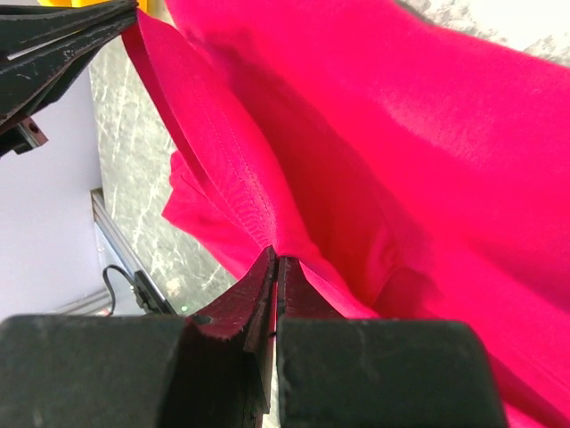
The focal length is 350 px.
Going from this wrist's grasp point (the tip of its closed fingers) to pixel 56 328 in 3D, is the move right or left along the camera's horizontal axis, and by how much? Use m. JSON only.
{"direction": "left", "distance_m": 0.018}

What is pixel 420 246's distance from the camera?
173 millimetres

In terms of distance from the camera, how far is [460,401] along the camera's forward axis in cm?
2.9

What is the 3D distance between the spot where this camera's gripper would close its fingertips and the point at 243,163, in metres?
0.054

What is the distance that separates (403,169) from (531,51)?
6.6 cm

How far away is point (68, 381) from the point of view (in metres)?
0.030

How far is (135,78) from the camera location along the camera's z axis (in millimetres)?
369

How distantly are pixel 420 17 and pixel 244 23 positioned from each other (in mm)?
102

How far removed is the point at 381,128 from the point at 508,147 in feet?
0.184

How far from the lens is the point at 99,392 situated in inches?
1.17

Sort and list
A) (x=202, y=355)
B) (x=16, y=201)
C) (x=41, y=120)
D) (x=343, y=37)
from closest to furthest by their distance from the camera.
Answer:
(x=202, y=355)
(x=343, y=37)
(x=41, y=120)
(x=16, y=201)

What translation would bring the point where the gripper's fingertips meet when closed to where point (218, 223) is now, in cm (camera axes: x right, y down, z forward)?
(-5.7, -0.9, 14.9)

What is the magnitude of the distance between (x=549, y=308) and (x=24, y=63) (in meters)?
0.242

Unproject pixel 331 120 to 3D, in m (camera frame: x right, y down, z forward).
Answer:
(0.022, -0.049, 0.190)

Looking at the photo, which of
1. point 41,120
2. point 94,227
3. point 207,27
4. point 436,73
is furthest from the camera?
point 94,227

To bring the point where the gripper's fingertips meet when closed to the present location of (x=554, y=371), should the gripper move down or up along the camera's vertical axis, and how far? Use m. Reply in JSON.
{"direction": "down", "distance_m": 0.048}

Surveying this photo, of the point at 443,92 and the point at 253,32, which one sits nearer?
the point at 443,92

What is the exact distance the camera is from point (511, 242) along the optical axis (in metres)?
0.141

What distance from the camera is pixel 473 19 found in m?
0.134

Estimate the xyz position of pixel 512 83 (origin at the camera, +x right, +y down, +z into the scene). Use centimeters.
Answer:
(8.0, -4.7, 12.5)

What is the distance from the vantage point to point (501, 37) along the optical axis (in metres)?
0.129

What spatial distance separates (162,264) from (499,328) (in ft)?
1.398

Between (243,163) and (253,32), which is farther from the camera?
(253,32)

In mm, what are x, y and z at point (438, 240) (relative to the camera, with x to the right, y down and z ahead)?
(69, 13, 165)

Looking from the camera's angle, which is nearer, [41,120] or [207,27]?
[207,27]

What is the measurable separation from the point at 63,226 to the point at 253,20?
0.628m

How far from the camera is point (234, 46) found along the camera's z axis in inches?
8.44
